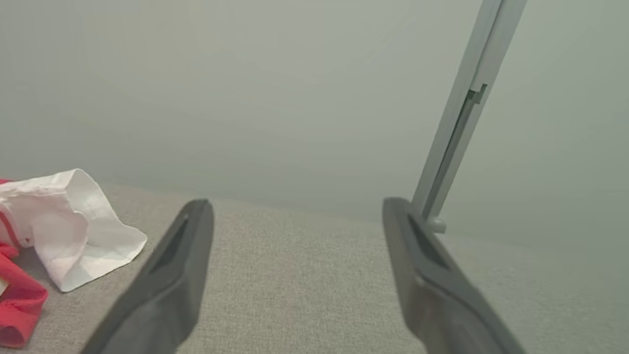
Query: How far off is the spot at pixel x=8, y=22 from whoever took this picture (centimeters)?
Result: 61.0 cm from the camera.
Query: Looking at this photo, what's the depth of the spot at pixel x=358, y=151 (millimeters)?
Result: Somewhere near 751 mm.
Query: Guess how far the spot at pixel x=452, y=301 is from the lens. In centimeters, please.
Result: The camera is 7.4 cm from the spot at pixel x=452, y=301.
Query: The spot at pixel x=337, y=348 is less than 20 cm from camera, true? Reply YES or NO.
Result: NO.
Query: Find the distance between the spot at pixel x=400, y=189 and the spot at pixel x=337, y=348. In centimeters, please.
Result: I get 52.5 cm.
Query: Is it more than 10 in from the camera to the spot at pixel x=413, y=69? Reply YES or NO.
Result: YES.
